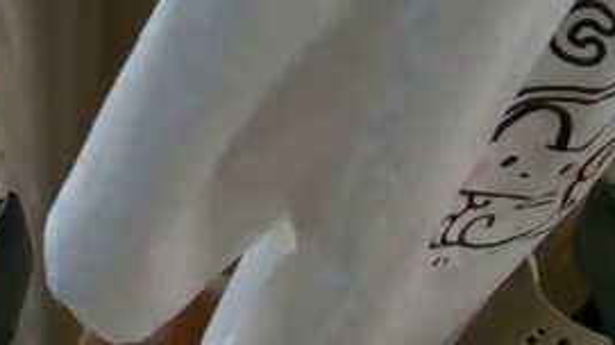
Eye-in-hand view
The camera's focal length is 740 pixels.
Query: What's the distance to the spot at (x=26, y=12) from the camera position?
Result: ~619 mm
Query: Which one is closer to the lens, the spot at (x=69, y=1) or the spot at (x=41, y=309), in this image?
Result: The spot at (x=69, y=1)
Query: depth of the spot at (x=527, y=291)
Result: ~1096 mm
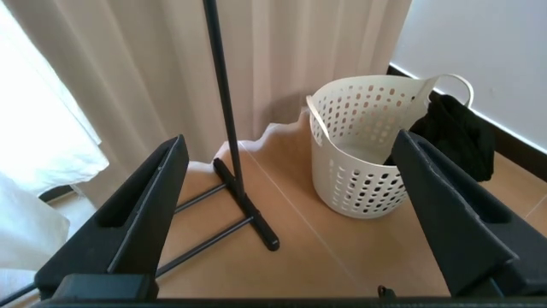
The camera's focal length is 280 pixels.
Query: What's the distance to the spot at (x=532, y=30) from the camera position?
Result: ~871 mm
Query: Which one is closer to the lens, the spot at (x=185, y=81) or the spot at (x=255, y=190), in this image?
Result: The spot at (x=185, y=81)
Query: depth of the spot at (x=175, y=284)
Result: ~783 mm
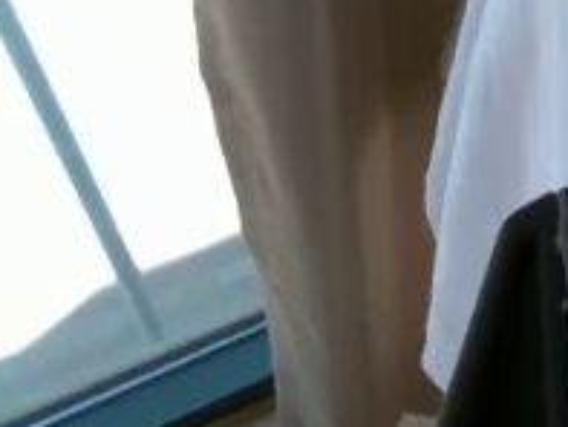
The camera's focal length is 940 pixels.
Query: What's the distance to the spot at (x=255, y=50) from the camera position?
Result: ~593 mm
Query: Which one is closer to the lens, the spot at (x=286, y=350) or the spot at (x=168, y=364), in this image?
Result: The spot at (x=286, y=350)
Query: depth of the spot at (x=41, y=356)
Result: ~1309 mm
